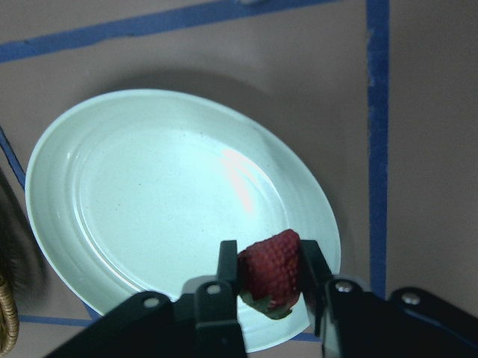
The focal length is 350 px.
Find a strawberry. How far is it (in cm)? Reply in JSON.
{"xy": [267, 265], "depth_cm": 13.7}
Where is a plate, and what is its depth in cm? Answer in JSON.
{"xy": [145, 177], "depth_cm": 21.9}
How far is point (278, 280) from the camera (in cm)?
13.5
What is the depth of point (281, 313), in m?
0.14
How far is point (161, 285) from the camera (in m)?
0.26
